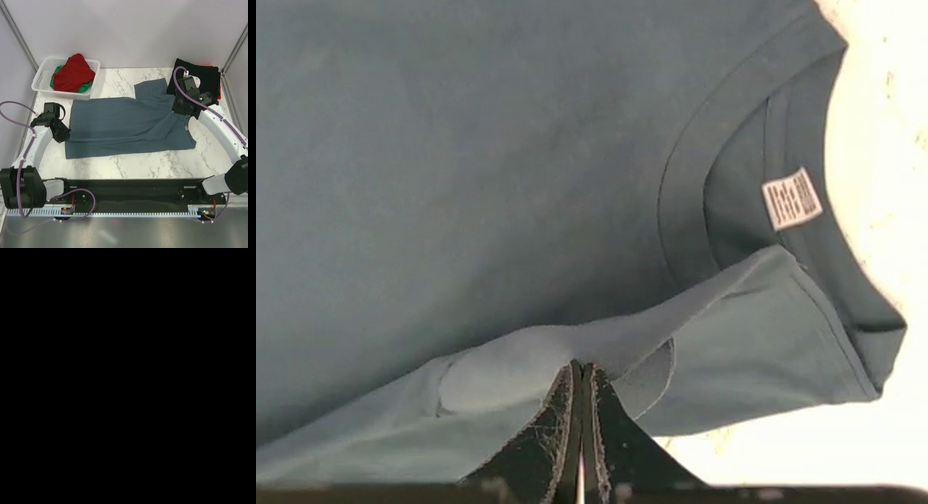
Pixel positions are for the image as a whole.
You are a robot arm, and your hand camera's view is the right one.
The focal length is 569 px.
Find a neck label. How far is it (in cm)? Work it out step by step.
Position in the image: (792, 197)
Edges: (767, 210), (814, 190)
Apparent size = sqrt((814 - 767)^2 + (210 - 190)^2) = 51 px
True size: about 2.7 cm
Distance = focal length * true size / apparent size = 569 * 2.7 / 51 = 30.1 cm
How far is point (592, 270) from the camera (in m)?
0.337
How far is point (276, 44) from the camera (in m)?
0.346
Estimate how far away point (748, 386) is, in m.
0.325
